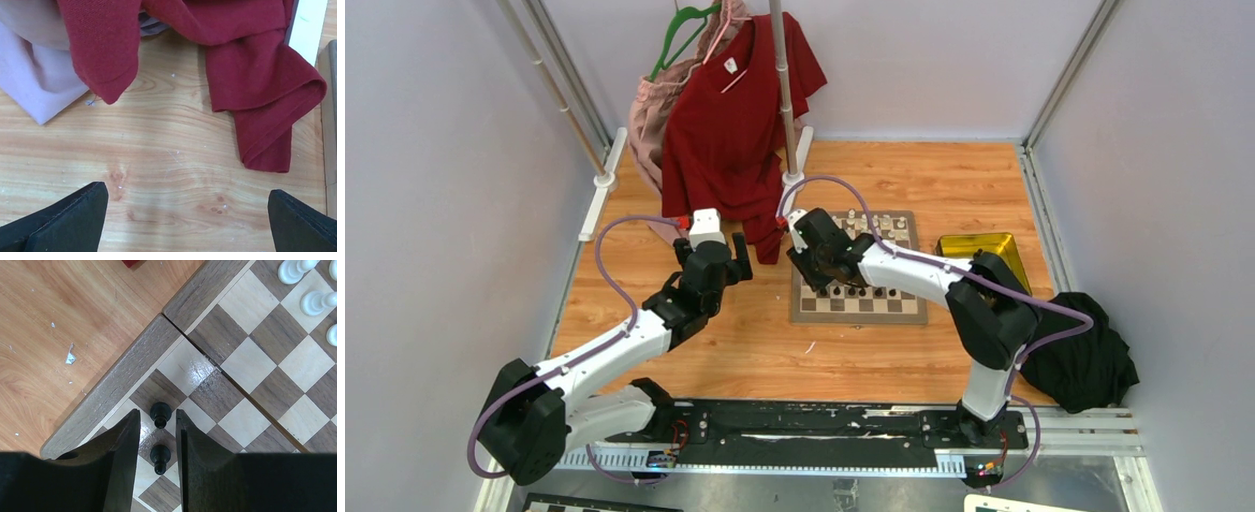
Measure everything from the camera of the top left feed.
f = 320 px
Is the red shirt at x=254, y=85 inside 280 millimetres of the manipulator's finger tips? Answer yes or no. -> yes
